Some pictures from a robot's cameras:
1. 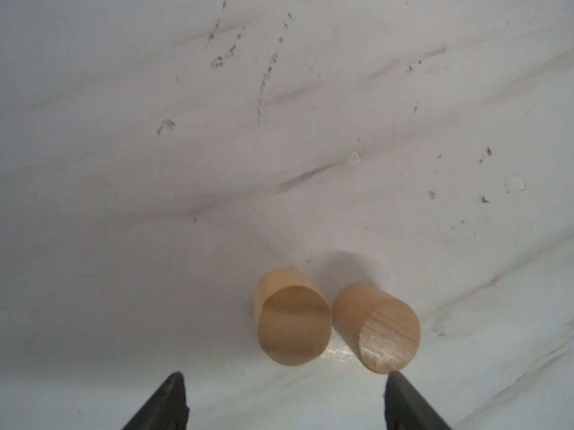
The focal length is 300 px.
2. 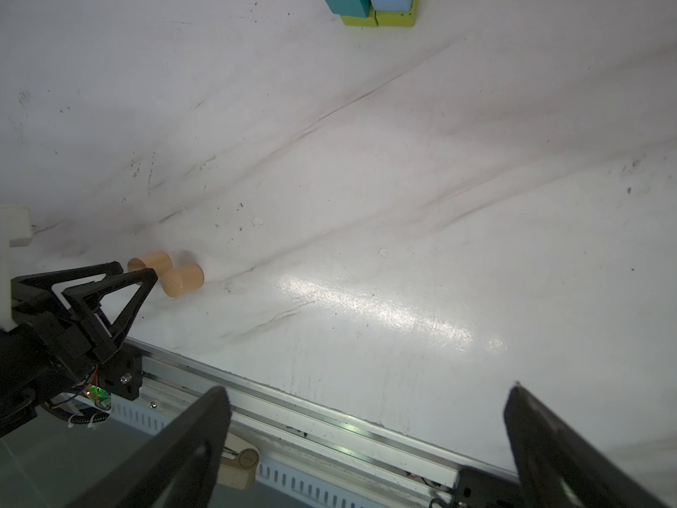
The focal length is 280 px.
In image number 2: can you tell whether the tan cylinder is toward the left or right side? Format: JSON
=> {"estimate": "left"}
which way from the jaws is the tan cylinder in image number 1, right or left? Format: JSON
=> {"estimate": "right"}
